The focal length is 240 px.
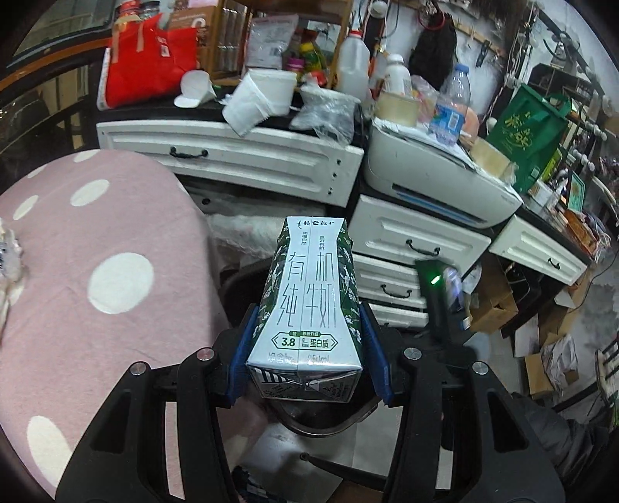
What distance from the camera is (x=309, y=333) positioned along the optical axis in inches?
3.69

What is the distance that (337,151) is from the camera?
45.4cm

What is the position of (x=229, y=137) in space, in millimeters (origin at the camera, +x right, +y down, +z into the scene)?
(-175, -246, 453)

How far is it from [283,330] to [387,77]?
54.7 cm

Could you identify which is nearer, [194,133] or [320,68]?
[194,133]

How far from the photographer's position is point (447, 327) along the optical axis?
170 millimetres

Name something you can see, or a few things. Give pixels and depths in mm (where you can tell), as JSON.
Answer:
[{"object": "pink tablecloth", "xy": [96, 240]}, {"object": "trash bin", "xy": [247, 279], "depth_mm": 408}, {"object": "red bag", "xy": [151, 58]}, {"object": "green-and-white milk carton", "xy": [307, 305], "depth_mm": 106}]

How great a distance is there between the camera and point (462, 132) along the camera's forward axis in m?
0.557

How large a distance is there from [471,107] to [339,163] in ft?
2.255

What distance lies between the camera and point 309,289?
0.114 metres

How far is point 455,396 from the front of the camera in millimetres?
60

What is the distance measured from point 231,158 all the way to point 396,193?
38.1 cm

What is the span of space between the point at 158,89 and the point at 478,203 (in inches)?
32.94

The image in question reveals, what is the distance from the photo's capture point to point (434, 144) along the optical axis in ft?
1.284

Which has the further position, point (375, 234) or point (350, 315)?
point (375, 234)

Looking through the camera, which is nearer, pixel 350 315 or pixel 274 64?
pixel 350 315

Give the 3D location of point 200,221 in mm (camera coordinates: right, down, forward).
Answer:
(-117, -31, 233)

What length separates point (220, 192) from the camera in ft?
2.365
